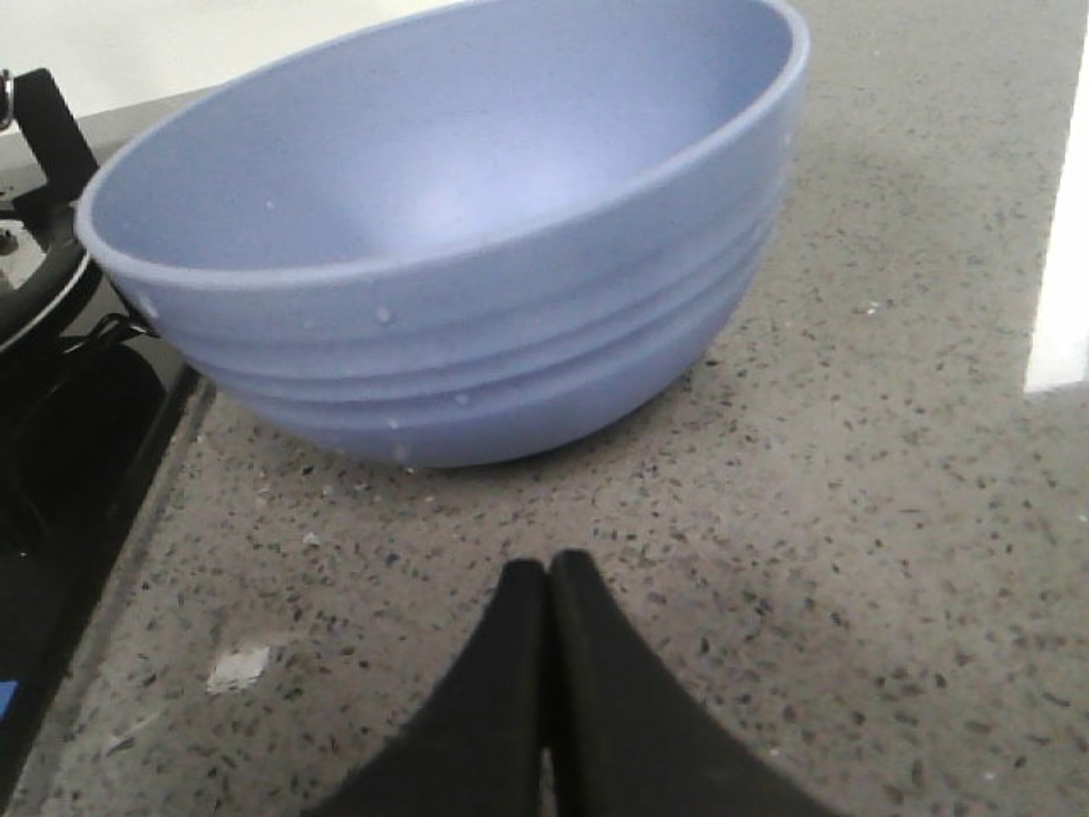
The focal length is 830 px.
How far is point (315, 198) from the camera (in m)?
0.235
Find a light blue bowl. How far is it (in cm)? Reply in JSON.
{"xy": [461, 256], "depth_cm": 11.6}
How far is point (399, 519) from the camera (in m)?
0.184
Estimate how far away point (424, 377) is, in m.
0.132
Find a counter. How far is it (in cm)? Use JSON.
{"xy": [817, 513], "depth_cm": 16.4}
